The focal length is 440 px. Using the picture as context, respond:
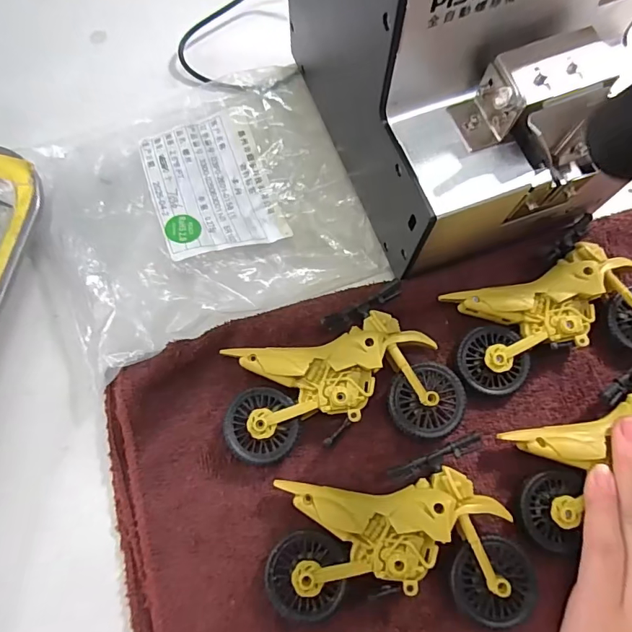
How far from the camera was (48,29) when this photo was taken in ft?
1.05

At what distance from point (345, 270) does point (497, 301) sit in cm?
8.3

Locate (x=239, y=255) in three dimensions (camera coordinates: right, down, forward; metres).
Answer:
(-0.042, -0.033, 0.244)

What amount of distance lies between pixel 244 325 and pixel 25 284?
0.436ft

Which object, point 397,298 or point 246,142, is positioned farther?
point 246,142

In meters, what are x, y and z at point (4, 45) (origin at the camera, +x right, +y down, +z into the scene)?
(-0.222, -0.194, 0.318)

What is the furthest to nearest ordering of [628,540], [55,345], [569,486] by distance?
[55,345]
[569,486]
[628,540]

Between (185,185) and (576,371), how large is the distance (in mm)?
248

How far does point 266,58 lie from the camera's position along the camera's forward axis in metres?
0.31

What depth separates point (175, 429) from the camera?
9.09 inches

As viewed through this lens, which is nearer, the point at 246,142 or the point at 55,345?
the point at 55,345

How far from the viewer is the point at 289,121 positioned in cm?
28.5

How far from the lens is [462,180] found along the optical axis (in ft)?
0.62

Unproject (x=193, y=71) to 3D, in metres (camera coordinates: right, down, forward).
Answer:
(-0.083, -0.166, 0.302)

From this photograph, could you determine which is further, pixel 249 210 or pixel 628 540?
pixel 249 210

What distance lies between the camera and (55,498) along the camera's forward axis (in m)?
0.23

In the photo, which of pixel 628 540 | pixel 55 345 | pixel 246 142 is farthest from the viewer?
pixel 246 142

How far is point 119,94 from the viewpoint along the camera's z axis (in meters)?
0.30

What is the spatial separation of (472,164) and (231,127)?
15.8cm

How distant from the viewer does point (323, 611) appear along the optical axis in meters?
0.20

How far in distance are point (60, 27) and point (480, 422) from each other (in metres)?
0.39

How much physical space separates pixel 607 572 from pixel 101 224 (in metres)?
0.30

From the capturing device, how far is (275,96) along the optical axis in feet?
0.94
